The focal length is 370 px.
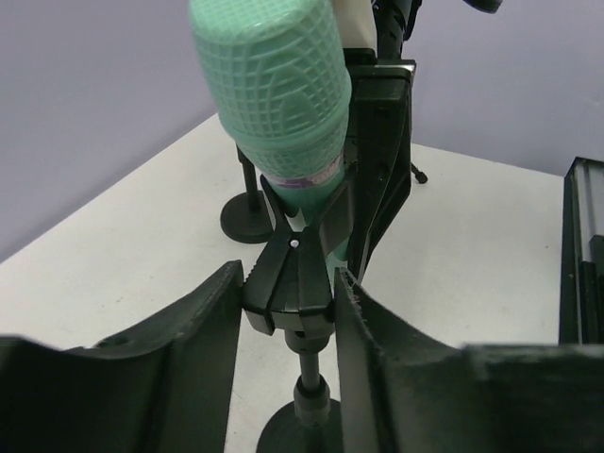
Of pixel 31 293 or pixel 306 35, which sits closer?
pixel 306 35

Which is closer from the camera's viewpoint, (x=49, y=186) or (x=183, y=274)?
(x=183, y=274)

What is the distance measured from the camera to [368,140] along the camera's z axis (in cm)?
18.0

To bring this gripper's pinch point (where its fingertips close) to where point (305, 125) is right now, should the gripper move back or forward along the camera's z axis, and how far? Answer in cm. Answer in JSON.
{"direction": "back", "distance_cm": 2.6}

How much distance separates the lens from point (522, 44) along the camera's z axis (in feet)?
1.95

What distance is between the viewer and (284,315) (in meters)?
0.14

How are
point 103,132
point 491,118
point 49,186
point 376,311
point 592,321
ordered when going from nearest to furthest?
point 376,311
point 592,321
point 49,186
point 103,132
point 491,118

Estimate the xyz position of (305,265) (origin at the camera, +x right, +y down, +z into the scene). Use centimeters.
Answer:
(0.2, 1.4, 14.5)

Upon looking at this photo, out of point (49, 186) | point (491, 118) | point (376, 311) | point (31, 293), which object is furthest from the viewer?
point (491, 118)

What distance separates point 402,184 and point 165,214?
459mm

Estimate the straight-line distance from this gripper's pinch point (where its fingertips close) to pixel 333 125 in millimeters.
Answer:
60

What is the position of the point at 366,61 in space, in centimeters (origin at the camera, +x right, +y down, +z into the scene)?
(3.2, -8.0, 17.5)

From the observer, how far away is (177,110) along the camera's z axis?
30.49 inches

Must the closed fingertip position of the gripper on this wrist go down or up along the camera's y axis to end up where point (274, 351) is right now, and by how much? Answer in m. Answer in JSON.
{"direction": "down", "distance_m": 0.118}

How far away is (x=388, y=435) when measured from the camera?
0.205 ft

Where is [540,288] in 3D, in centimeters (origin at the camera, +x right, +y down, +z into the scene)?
(30.3, 7.3, 46.4)

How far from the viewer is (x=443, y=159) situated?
0.68m

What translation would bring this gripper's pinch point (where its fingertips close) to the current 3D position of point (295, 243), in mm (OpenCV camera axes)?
(3, -12, 5)

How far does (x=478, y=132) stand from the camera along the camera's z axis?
70.7cm

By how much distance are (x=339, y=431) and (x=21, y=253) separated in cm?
51.0

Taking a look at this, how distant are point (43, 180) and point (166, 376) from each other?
62.8 centimetres

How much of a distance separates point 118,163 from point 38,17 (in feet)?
0.81

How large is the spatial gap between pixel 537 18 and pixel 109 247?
2.415ft

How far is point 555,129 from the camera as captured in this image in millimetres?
647

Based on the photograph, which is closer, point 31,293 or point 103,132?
point 31,293

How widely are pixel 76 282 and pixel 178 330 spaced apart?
0.50 m

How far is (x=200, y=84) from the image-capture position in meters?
0.81
